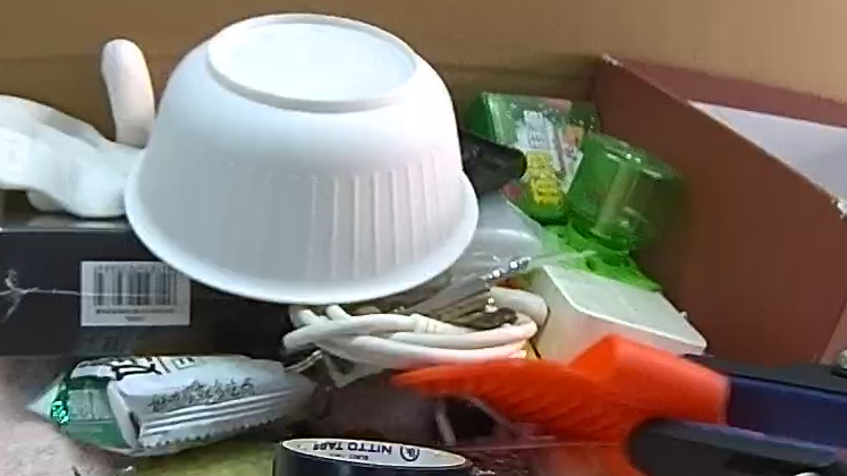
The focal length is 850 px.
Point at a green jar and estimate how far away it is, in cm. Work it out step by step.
Position in the image: (624, 193)
Edge pixels: (600, 244), (640, 149)
Size in pixels = sqrt((640 - 600)^2 + (244 - 149)^2) = 103 px
True size ≈ 4.2 cm
Depth = focal length * true size / size in pixels = 850 * 4.2 / 103 = 34.7 cm
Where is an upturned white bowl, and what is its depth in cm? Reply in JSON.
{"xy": [305, 175], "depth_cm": 22.6}
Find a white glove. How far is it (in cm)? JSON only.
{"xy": [33, 152], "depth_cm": 27.1}
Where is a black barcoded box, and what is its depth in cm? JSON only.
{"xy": [91, 288], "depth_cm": 26.3}
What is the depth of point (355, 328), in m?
0.221
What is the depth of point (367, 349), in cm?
22.1
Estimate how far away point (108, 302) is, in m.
0.265
